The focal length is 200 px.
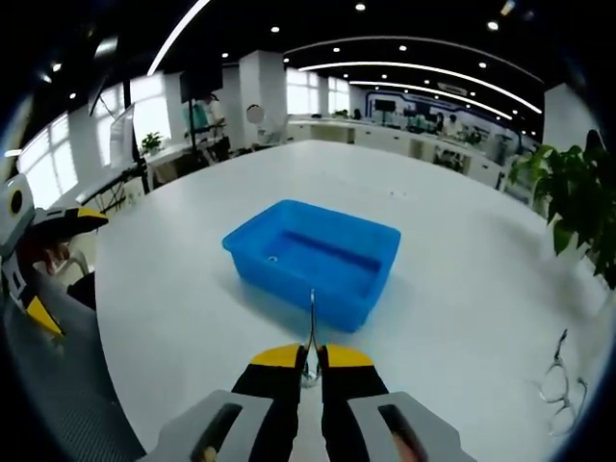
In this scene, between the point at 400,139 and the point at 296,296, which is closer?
the point at 296,296

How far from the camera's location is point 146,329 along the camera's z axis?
6.44 inches

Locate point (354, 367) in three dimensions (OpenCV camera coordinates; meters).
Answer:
(0.020, 0.053, 0.077)

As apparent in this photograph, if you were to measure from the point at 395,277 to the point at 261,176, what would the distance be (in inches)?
17.87

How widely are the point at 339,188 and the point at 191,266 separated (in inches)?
13.85

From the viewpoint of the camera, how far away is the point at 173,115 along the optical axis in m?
2.766

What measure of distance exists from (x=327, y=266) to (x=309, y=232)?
0.060m

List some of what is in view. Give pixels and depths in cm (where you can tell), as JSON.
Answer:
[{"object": "potted plant", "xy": [577, 207]}, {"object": "washer", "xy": [272, 258]}, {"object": "container", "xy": [314, 256], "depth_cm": 26.2}]

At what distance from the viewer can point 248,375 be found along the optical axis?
68 mm

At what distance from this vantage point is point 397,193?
440mm

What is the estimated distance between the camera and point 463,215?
37.2cm

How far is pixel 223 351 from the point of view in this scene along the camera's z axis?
15.9 centimetres

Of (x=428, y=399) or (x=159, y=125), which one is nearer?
(x=428, y=399)

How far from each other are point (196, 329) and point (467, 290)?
12.87 inches

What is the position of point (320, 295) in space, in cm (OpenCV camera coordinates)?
(0.9, 4.0, 16.8)

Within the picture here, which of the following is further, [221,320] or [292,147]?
[292,147]

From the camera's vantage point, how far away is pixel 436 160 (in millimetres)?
3423

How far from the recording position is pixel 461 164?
10.238 feet
